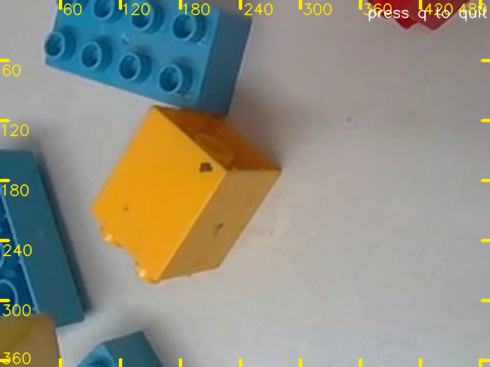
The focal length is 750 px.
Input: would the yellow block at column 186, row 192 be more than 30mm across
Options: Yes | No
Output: Yes
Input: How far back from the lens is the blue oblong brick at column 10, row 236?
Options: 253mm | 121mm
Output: 253mm
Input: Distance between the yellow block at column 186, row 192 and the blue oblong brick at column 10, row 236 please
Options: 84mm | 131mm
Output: 84mm
